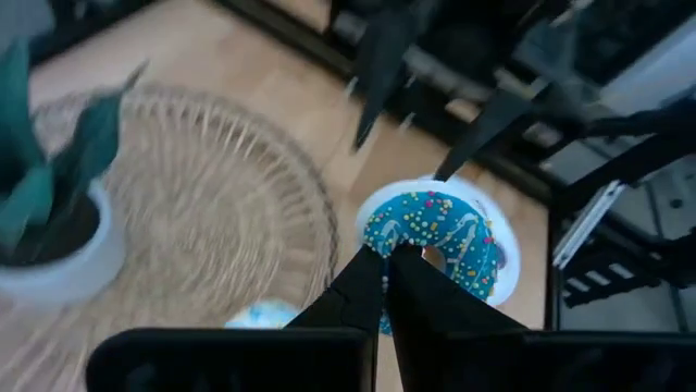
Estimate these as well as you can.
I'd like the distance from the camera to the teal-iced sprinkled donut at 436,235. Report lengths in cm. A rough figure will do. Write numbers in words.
Ten centimetres
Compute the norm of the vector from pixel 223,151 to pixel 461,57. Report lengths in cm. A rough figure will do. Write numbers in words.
Thirty-one centimetres
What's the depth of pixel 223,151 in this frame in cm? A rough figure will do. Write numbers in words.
Forty-three centimetres
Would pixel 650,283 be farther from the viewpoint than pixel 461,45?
Yes
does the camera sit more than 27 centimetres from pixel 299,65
Yes
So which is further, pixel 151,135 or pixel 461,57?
Pixel 151,135
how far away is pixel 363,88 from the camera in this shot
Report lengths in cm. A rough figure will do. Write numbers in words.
Twenty-four centimetres
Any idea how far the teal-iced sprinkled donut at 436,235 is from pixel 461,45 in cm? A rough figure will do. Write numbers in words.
Seventeen centimetres
